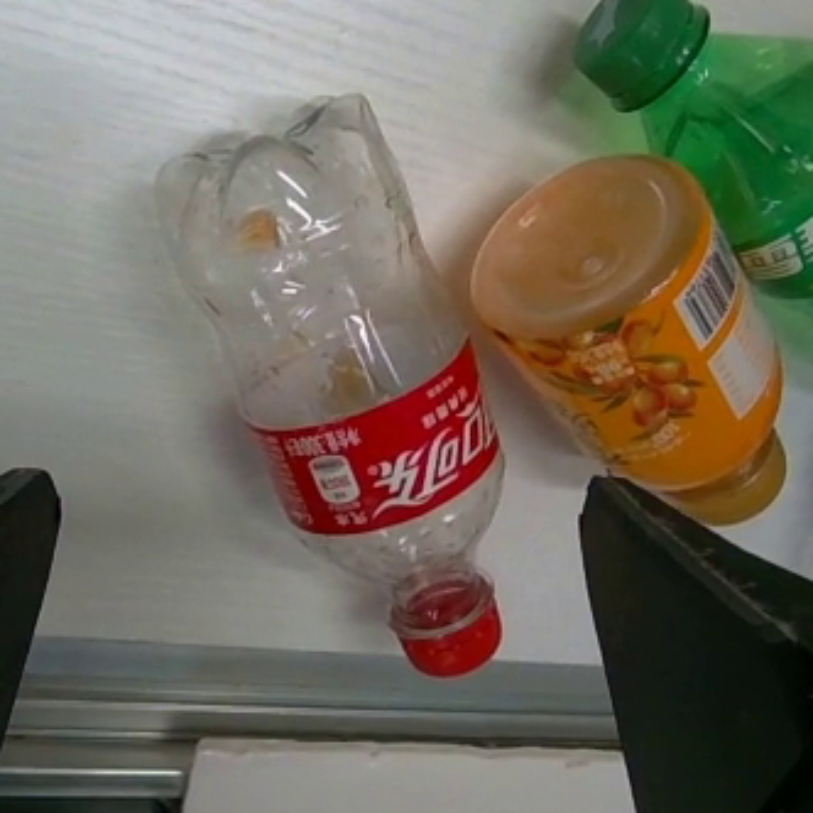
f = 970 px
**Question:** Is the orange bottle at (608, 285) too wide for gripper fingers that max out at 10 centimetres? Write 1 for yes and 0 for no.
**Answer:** 0

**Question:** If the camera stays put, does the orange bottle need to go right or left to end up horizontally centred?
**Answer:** left

